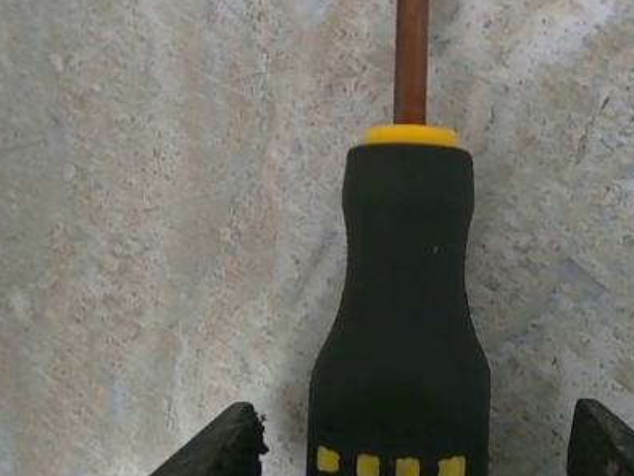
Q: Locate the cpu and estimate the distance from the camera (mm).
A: This photo doesn't show any cpu.
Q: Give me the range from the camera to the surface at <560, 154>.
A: 95mm
